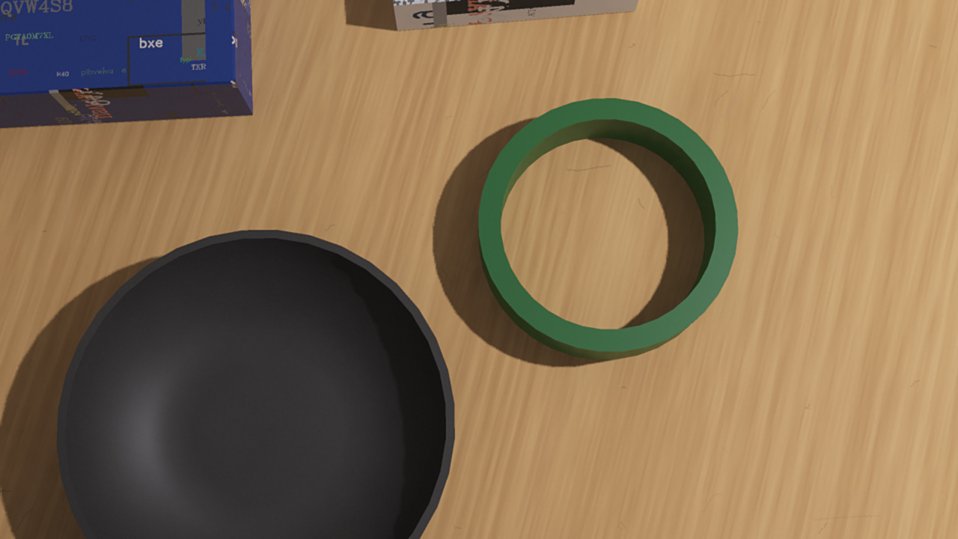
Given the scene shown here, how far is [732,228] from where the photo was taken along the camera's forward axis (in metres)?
0.467

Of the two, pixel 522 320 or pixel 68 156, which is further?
pixel 68 156

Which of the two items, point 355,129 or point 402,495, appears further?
point 355,129

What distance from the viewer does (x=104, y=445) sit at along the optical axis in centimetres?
46.0

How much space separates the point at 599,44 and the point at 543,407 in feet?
0.458

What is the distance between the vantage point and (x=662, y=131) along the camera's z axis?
47.4cm

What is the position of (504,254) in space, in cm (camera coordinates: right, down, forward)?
(0.9, -0.5, 46.5)

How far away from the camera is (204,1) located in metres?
0.467

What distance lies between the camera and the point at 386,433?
0.471 metres

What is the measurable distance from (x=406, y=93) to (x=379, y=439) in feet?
0.427

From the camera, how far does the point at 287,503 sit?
18.46 inches

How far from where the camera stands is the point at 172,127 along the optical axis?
1.635 ft

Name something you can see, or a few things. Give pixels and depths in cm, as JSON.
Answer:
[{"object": "bowl", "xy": [257, 399], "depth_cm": 47.6}]

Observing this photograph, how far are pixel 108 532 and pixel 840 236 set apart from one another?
0.281 m

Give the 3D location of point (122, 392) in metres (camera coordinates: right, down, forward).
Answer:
(-0.125, 0.043, 0.467)

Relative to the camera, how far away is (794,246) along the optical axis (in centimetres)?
49.0

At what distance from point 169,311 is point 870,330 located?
253 mm
